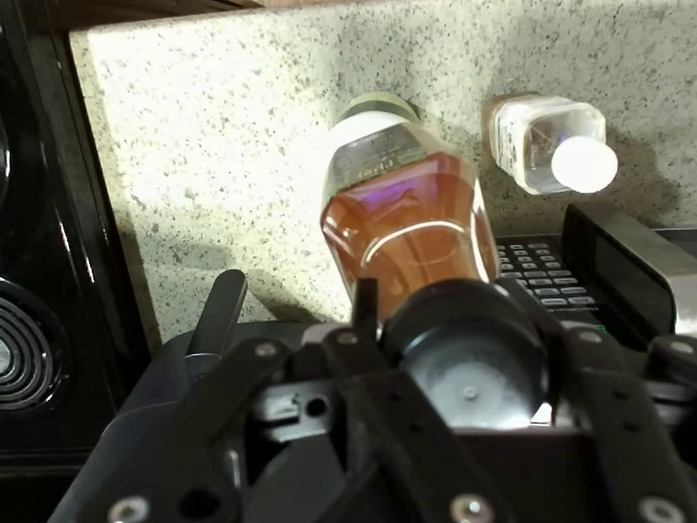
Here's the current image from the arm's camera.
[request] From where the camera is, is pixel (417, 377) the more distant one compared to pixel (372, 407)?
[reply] Yes.
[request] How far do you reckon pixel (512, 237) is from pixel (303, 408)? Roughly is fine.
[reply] Around 43 cm.
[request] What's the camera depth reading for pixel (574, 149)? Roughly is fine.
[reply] Around 33 cm.
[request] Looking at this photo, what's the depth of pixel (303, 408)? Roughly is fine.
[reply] Around 12 cm.
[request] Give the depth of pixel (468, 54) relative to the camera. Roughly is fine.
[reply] Around 50 cm.
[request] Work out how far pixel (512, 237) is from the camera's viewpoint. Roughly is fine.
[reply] Around 51 cm.
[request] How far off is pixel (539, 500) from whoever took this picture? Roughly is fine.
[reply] Around 8 cm.
